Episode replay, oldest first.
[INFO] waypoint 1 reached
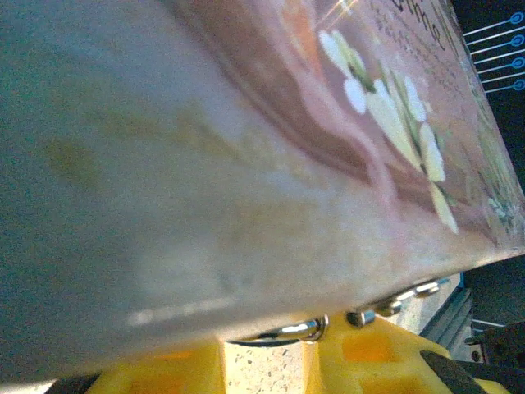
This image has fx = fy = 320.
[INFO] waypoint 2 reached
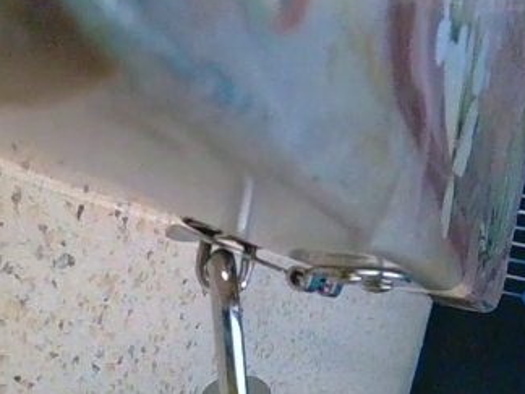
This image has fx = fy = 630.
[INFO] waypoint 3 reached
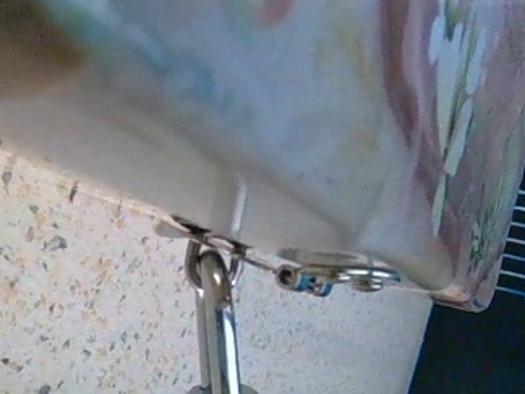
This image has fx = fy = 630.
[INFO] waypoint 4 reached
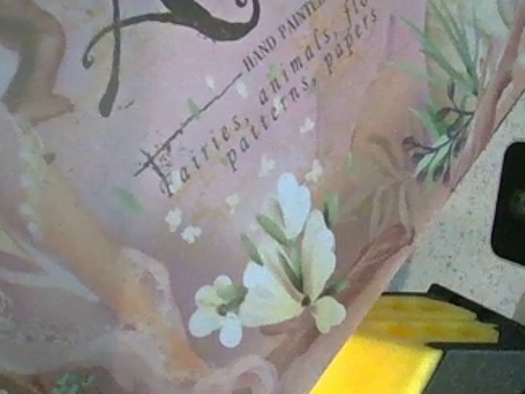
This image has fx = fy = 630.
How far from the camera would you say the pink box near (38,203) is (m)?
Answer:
0.085m
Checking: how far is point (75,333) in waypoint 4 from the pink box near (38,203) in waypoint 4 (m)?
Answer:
0.019m
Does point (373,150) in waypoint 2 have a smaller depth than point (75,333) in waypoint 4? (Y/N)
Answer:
Y
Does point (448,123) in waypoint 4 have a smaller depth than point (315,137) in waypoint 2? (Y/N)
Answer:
N
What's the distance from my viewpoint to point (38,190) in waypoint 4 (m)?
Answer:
0.085m
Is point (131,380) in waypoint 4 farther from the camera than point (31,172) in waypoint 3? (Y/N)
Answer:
N
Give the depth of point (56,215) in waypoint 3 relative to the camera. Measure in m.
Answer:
0.141m
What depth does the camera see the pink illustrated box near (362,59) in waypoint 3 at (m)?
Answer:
0.063m
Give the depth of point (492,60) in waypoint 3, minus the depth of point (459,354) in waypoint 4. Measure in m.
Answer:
-0.060m
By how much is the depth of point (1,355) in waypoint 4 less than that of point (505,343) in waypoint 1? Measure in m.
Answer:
0.075m
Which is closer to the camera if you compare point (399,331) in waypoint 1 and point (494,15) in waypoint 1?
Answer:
point (399,331) in waypoint 1
